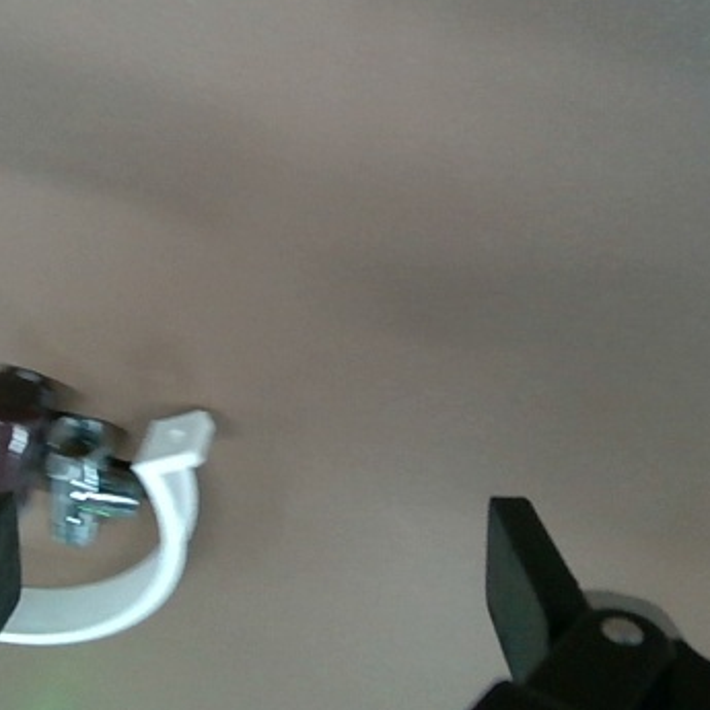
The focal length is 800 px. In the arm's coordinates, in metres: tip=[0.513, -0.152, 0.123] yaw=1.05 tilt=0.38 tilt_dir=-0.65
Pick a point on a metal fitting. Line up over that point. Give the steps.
Metal fitting: at (81, 484)
Spot straight below the gripper: (291, 252)
Offset right in the image: about -0.085 m
Offset up in the image: about -0.099 m
Image right, in the arm's axes = (cos(yaw), sin(yaw)) = (cos(1.05), sin(1.05)) = (0.498, 0.867)
Image up, in the arm's axes = (-sin(yaw), cos(yaw)) = (-0.867, 0.498)
Move = offset right * image right + offset up * image up = -0.085 * (0.498, 0.867) + (-0.099) * (-0.867, 0.498) = (0.044, -0.123) m
Goal = tip + move = (0.513, -0.152) + (0.044, -0.123) = (0.557, -0.275) m
Length of the move = sqrt(0.044^2 + (-0.123)^2) = 0.131 m
Lined up before the move (within 0.02 m)? 0.131 >= 0.02, so no
